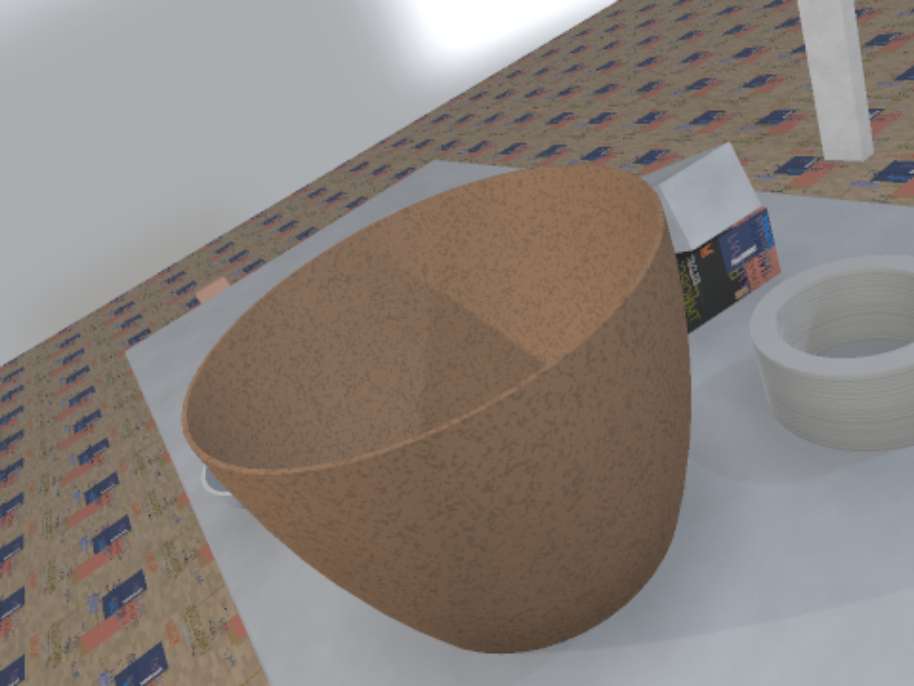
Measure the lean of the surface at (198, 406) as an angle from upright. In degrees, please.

2

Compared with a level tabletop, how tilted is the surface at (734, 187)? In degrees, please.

70

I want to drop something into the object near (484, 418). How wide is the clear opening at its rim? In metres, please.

0.223

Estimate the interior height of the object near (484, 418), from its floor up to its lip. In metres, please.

0.151

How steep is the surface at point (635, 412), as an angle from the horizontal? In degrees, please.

84

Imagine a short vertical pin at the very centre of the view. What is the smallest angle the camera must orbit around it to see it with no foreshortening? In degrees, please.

28

